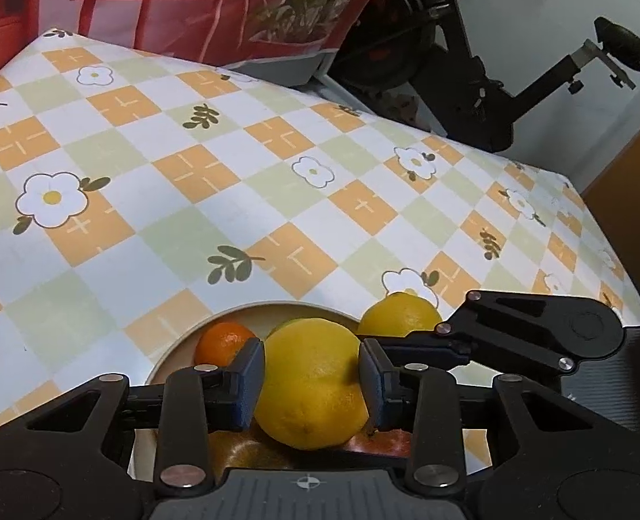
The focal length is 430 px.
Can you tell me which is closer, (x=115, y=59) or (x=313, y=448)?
(x=313, y=448)

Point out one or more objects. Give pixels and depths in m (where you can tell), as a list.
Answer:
- exercise bike [471, 94]
- checked flower cloth [203, 181]: 0.337 m
- big yellow lemon [312, 386]: 0.153 m

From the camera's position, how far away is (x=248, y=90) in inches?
17.70

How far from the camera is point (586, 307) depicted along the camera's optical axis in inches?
7.39

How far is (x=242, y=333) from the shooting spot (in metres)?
0.234

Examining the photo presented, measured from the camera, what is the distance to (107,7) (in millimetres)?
594

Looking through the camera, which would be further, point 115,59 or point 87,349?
point 115,59

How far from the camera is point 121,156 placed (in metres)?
0.316

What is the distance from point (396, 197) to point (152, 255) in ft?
0.832

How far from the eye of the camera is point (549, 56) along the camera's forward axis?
1224mm

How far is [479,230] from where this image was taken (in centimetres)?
46.2

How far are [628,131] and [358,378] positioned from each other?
155.5 centimetres

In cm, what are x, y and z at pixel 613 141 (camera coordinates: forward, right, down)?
(123.0, 104.7, -40.9)

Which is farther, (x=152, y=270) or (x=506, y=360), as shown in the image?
(x=152, y=270)

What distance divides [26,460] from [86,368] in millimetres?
182

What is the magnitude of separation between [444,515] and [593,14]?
160.8 centimetres

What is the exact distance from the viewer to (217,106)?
0.406 metres

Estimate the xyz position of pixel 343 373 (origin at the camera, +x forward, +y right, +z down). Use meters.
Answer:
(0.156, 0.009, 0.042)
